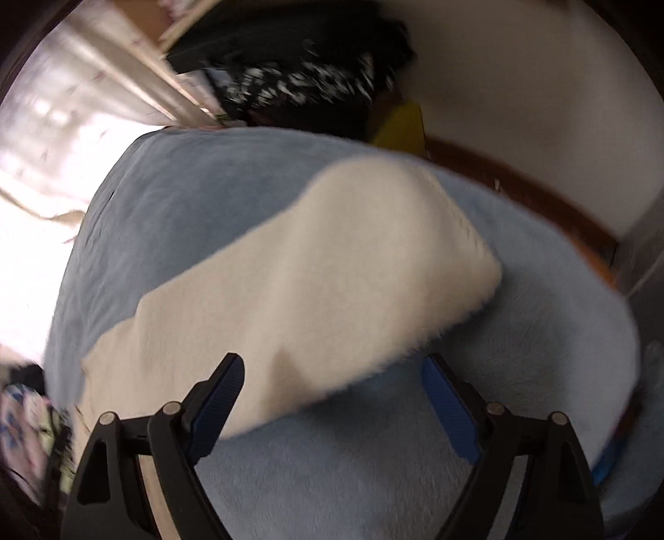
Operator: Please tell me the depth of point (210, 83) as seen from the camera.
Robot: 0.634m
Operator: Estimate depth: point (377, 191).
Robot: 0.164m
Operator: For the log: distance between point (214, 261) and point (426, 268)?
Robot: 0.197m
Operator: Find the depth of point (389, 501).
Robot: 0.108m
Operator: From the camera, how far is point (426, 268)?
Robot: 0.131m
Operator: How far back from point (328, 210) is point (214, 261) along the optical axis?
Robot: 0.060m
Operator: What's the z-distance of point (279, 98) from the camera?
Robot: 0.457m
